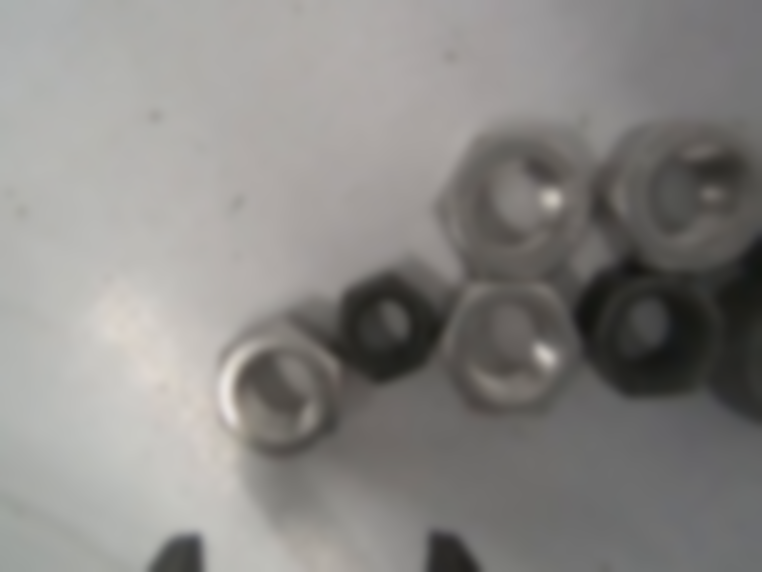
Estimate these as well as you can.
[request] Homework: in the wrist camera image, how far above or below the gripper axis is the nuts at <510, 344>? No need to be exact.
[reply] 1in up
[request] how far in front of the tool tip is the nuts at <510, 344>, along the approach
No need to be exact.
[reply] about 1in
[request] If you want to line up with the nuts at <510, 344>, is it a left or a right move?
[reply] right
